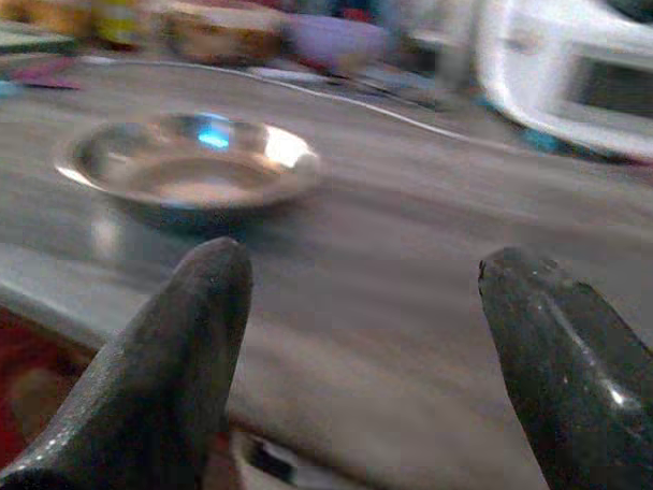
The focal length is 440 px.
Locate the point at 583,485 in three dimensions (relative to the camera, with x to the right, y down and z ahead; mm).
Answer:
(37, 35, 63)

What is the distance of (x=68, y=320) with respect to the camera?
143 mm

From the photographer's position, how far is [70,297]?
5.93 inches

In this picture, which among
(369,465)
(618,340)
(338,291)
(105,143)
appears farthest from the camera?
(105,143)

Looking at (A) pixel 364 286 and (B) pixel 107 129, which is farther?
(B) pixel 107 129

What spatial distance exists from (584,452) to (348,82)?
1.571ft

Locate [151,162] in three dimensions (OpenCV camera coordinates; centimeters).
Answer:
(-9.7, -4.6, 24.0)

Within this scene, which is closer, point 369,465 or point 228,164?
point 369,465

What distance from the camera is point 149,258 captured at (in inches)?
6.85

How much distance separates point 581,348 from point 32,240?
19.4 cm

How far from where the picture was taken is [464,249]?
208 millimetres

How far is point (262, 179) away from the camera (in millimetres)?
240

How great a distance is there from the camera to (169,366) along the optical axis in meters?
0.061

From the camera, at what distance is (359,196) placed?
0.243 meters

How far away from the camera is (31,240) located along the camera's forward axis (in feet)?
0.576

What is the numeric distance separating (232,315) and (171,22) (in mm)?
540

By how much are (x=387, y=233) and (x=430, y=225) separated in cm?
2.8

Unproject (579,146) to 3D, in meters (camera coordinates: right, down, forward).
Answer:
(0.225, -0.087, 0.379)

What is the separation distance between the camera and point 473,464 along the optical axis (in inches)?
4.45

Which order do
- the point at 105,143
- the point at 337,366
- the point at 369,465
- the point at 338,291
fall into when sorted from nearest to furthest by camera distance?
1. the point at 369,465
2. the point at 337,366
3. the point at 338,291
4. the point at 105,143

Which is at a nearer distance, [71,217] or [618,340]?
[618,340]

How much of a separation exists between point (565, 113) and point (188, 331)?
16.29 inches

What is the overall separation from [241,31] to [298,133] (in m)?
0.267
